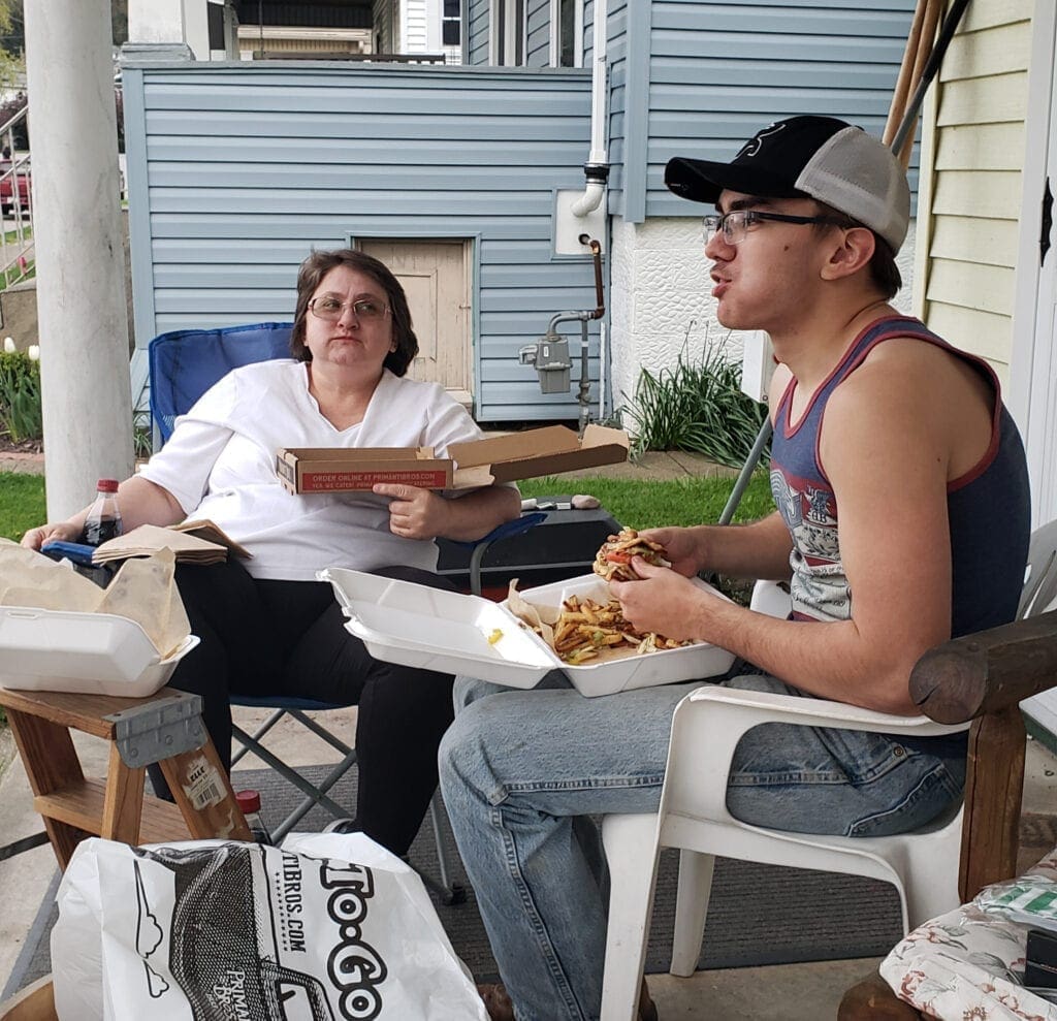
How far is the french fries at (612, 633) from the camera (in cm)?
188.1
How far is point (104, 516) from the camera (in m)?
2.641
